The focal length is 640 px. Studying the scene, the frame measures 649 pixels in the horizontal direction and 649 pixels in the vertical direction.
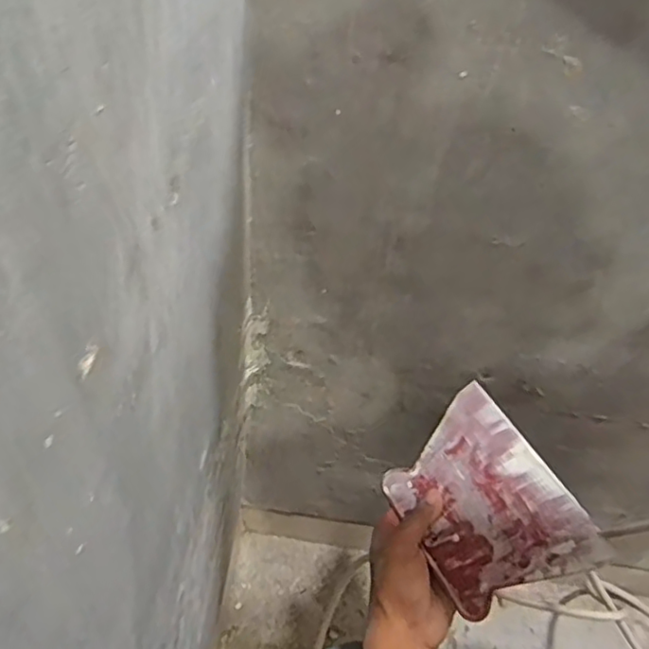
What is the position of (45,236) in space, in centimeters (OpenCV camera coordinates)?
(-7.2, -2.3, 16.4)

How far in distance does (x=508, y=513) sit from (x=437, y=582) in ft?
0.26

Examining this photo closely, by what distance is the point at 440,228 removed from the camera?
46.4 cm

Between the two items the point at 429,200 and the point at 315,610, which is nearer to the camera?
the point at 429,200

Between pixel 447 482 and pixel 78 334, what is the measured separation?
1.344 feet

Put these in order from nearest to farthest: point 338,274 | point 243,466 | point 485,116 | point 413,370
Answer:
point 485,116 < point 338,274 < point 413,370 < point 243,466

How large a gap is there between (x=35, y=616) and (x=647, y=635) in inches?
35.88

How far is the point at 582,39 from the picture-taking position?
0.36 meters

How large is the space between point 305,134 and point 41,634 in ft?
1.07

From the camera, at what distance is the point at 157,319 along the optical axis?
11.10 inches

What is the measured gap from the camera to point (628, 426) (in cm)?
61.4

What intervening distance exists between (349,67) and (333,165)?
2.77 inches

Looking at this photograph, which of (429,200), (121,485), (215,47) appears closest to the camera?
(121,485)

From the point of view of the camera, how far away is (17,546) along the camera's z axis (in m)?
0.18

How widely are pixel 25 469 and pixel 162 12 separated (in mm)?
163

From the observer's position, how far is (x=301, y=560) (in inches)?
35.48

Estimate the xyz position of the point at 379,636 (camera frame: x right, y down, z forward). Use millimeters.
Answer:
(42, 235, 479)

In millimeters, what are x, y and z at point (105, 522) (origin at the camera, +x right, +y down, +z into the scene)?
(-86, 78, 250)

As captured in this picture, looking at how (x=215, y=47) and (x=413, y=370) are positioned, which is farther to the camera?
(x=413, y=370)

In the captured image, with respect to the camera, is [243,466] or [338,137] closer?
[338,137]

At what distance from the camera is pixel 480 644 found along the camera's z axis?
85.0 cm

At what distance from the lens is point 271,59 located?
15.26 inches

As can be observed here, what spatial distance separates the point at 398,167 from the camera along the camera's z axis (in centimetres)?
43.2
